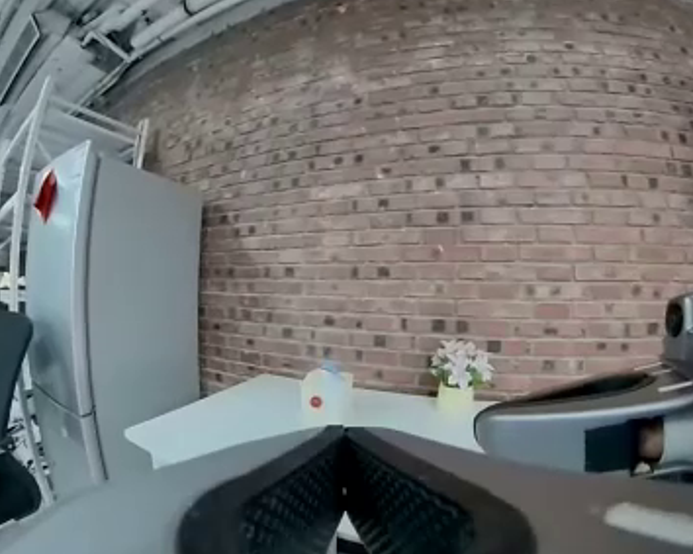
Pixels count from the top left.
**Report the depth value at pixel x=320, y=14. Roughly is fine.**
roughly 1.08 m

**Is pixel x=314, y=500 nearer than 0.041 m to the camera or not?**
no

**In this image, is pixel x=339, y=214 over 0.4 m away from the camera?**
yes

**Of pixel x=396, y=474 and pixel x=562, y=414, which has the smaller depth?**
pixel x=396, y=474

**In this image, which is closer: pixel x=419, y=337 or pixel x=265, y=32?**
pixel x=419, y=337

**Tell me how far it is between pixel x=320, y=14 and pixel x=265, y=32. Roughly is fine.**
roughly 0.29 m

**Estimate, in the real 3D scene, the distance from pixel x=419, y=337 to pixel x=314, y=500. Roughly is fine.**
roughly 0.89 m

